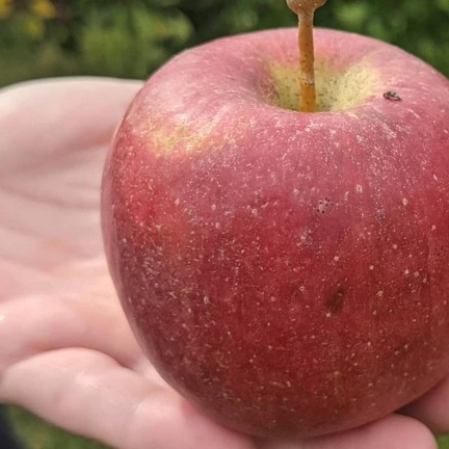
### Relative to the camera, is the surface at <6, 390> farther off than the apple located at <301, 229>?
yes

### how far is it the apple located at <301, 229> to the surface at <6, 390>
(Unit: centimetres)
approx. 9.2 cm

### is the surface at <45, 244> further away than 20 cm from cam
yes

### The surface at <381, 186> is less than 10 cm from camera, true?
no

### How far into the scene is the surface at <262, 265>, counting from the camera, in centimetres?
approx. 24.4 cm

### Quick check: how far is the surface at <381, 186> from the surface at <45, 244>, in centimetres?
approx. 12.9 cm

